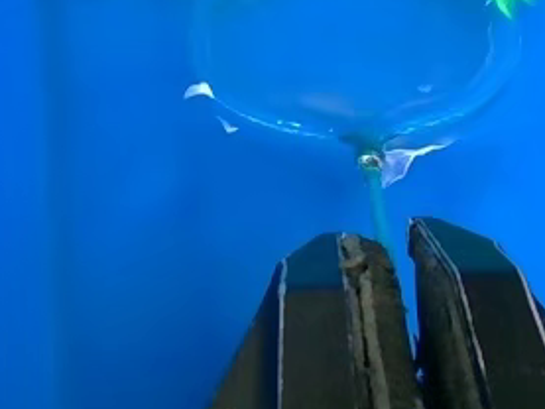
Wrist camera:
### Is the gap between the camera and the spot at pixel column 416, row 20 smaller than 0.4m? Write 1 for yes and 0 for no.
1

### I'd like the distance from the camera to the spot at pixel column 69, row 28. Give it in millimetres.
180mm

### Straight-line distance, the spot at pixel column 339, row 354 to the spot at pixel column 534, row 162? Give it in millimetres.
109mm

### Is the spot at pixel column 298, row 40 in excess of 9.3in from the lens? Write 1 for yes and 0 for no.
0

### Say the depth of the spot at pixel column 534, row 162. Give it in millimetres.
160mm

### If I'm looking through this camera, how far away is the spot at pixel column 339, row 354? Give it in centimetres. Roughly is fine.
7cm

